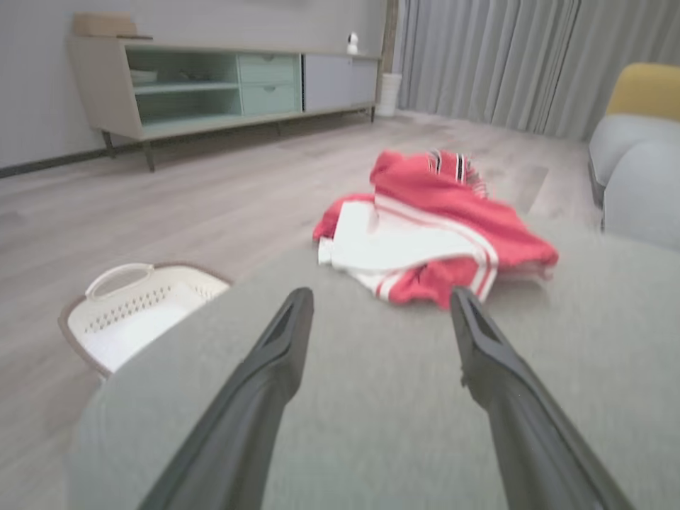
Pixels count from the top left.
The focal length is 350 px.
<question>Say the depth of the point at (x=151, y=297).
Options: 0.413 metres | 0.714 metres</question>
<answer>0.714 metres</answer>
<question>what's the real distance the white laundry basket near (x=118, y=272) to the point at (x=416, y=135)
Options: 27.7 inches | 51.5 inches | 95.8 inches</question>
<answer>95.8 inches</answer>
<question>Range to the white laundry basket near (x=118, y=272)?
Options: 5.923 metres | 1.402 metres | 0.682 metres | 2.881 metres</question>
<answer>0.682 metres</answer>
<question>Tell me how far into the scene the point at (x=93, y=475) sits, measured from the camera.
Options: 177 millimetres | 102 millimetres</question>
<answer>177 millimetres</answer>
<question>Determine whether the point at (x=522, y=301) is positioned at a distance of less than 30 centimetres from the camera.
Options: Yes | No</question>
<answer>Yes</answer>
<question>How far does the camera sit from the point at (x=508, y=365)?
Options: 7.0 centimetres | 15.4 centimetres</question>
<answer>7.0 centimetres</answer>
